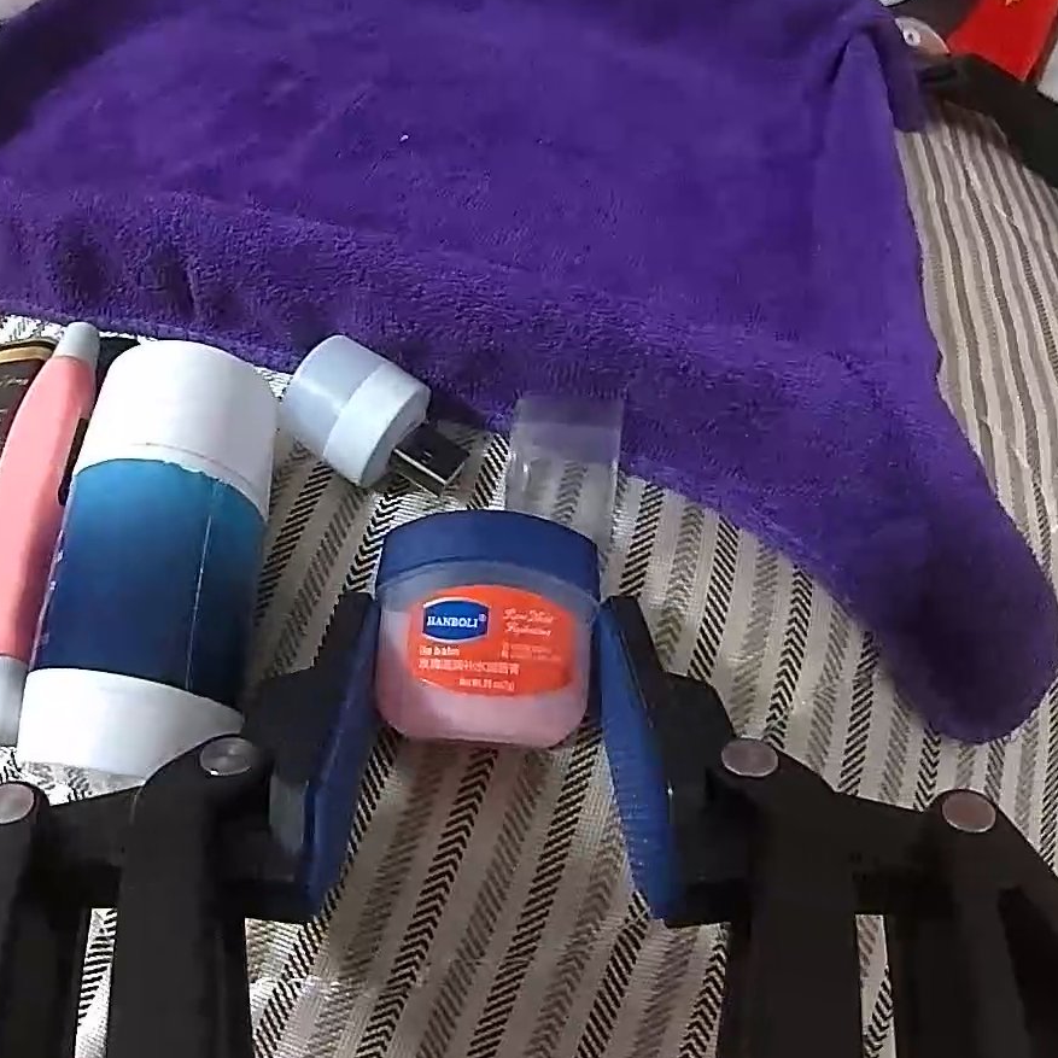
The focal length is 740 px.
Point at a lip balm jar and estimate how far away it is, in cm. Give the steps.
Location: (484, 596)
Edges: (476, 741), (493, 510)
Size in pixels = sqrt((493 - 476)^2 + (741 - 510)^2) = 232 px
True size ≈ 3.6 cm
Depth = focal length * true size / size in pixels = 740 * 3.6 / 232 = 11.5 cm
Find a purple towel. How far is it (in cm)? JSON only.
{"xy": [518, 165], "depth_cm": 20.1}
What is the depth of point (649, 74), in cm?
23.6
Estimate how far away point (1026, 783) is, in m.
0.10
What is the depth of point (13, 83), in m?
0.23
